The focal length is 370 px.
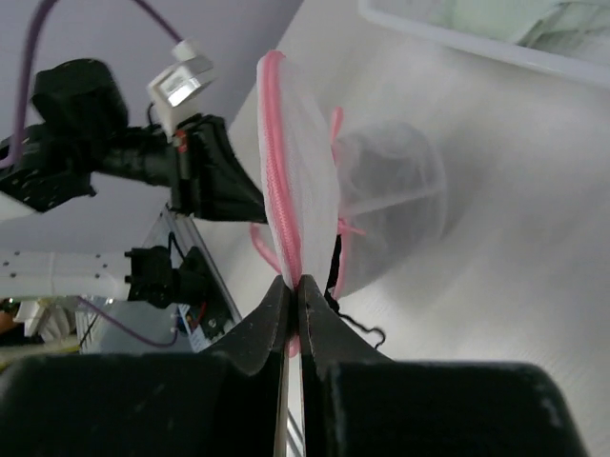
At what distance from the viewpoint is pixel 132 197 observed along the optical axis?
870 mm

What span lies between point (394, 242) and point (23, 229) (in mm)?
789

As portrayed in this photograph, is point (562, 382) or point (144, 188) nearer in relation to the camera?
point (562, 382)

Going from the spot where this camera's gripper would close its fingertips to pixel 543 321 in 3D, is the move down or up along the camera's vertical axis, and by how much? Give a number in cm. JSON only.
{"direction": "down", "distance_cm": 5.8}

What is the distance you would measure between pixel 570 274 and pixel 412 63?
1.066ft

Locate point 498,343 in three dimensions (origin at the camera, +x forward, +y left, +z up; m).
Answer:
(0.344, -0.179, -0.104)

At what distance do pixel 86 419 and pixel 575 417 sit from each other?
0.374m

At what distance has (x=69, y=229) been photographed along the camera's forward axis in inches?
32.96

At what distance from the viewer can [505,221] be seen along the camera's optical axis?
363mm

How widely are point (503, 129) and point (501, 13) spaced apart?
115 mm

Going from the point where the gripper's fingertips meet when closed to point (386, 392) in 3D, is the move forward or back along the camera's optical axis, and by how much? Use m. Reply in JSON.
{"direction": "back", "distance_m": 0.117}

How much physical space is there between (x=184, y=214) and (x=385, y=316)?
0.823ft

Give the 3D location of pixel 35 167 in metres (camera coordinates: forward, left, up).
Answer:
(0.360, 0.262, 0.063)

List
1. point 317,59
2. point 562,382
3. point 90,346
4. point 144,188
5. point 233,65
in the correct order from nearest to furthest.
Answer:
point 562,382 < point 317,59 < point 233,65 < point 144,188 < point 90,346

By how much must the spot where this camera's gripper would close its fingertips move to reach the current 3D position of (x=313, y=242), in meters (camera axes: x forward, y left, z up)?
(0.012, -0.007, 0.016)

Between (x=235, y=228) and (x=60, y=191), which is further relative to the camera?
(x=235, y=228)

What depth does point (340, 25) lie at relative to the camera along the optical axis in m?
0.615

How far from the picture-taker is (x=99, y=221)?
86.2cm

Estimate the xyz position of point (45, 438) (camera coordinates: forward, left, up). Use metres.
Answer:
(0.030, 0.021, -0.017)

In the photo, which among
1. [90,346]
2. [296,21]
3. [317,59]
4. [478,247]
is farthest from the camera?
[90,346]

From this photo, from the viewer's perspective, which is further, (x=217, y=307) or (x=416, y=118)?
(x=217, y=307)

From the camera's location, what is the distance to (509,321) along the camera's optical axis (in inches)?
13.42

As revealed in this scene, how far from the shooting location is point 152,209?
913mm

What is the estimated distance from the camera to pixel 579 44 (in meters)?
0.343

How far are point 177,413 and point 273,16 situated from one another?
0.867m

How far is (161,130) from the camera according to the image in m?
0.389

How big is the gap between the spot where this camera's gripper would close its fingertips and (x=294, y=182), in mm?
40
